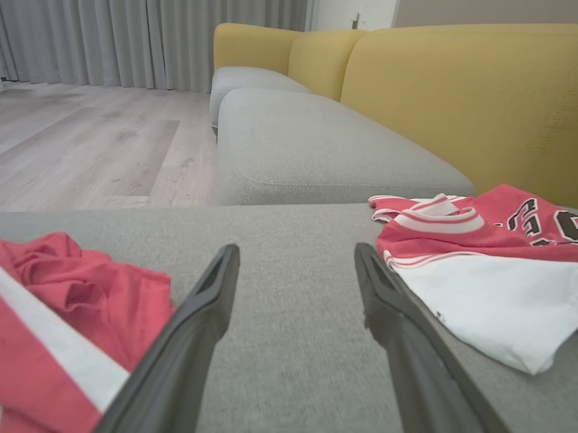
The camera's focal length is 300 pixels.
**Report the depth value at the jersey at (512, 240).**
Roughly 26.1 centimetres

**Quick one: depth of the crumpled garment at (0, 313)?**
Roughly 13.2 centimetres

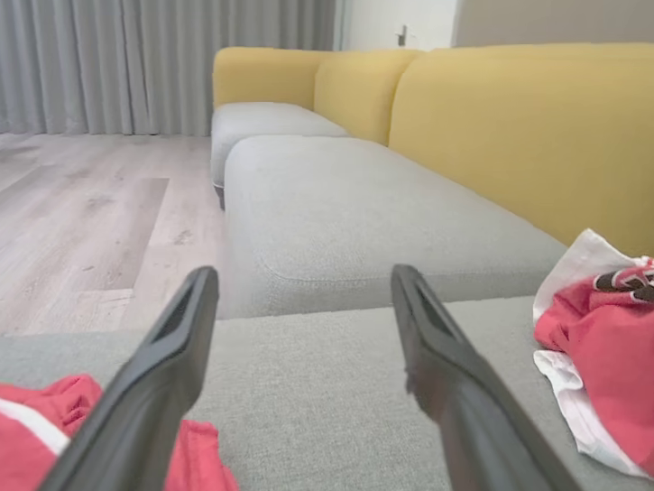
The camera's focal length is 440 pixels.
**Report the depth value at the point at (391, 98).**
Roughly 165.3 centimetres

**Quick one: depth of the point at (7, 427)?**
Roughly 20.3 centimetres

